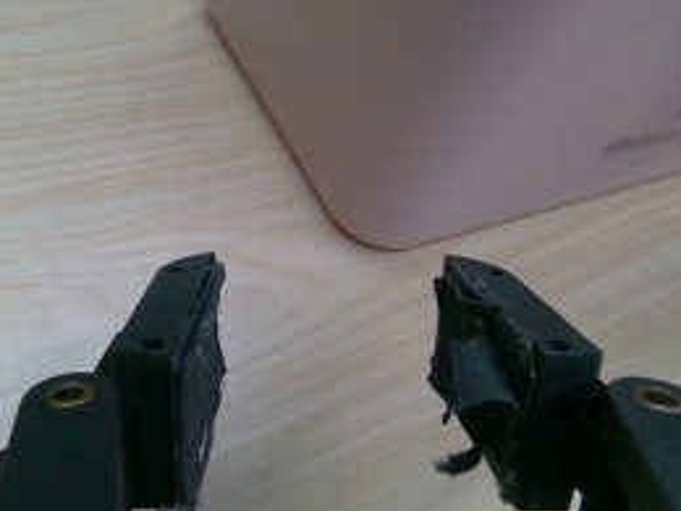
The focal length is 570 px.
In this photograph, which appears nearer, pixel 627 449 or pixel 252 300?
pixel 627 449

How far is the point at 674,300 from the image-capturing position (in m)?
0.20

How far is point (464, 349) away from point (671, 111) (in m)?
0.13

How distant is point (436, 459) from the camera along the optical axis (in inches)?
5.64

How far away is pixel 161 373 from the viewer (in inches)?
2.81

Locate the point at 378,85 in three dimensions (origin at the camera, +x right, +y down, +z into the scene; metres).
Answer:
(0.009, -0.042, 0.145)

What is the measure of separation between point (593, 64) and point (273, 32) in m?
0.10

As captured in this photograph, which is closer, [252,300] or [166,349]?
[166,349]

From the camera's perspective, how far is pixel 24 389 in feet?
0.41

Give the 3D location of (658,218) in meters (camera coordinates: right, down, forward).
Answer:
(0.120, -0.014, 0.229)

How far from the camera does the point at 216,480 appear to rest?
125mm

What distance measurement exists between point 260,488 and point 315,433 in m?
0.02

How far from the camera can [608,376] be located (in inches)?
6.89

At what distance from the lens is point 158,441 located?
0.240ft

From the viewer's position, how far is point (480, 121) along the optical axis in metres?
0.14

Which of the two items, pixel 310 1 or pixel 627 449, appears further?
pixel 310 1

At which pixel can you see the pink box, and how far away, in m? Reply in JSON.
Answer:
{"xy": [514, 77], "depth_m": 0.129}

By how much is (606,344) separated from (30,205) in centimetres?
17.7
